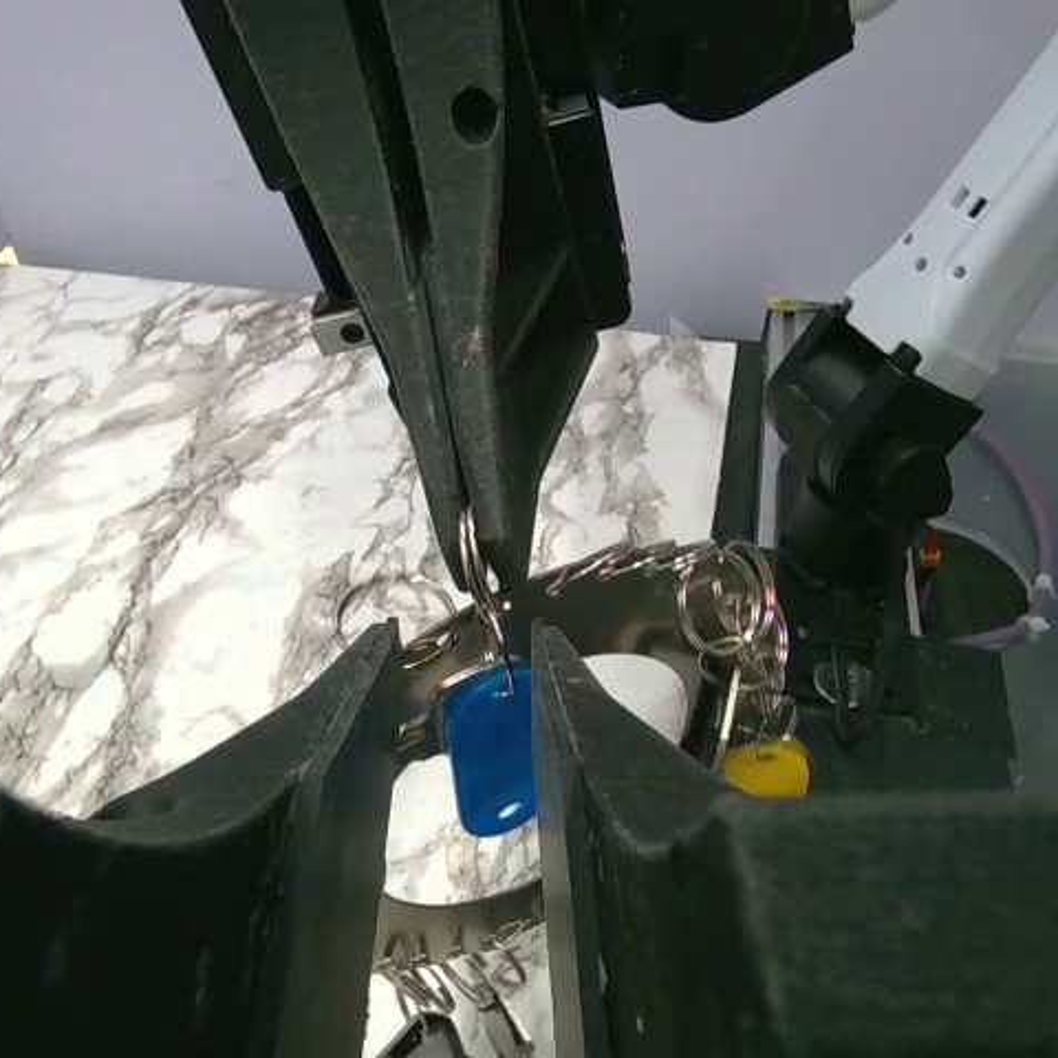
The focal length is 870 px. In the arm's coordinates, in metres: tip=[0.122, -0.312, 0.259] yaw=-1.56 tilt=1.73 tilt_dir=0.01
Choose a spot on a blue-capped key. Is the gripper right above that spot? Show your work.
Blue-capped key: pixel (483, 715)
Spot straight below the gripper: (470, 706)
Gap right in the picture ~ 0.002 m
Gap up in the picture ~ 0.000 m
Picture right, in the arm's axes = (cos(yaw), sin(yaw)) = (cos(-1.56), sin(-1.56)) = (0.011, -1.000)
Picture up, in the arm's axes = (-sin(yaw), cos(yaw)) = (1.000, 0.011)
Move = gap right * picture right + gap up * picture up = 0.002 * (0.011, -1.000) + 0.000 * (1.000, 0.011) = (0.000, -0.002) m
Target = tip + move = (0.122, -0.312) + (0.000, -0.002) = (0.122, -0.314) m
Distance to move = sqrt(0.000**2 + (-0.002)**2) = 0.002 m
Lined up (within 0.02 m)? 0.002 < 0.02, so yes
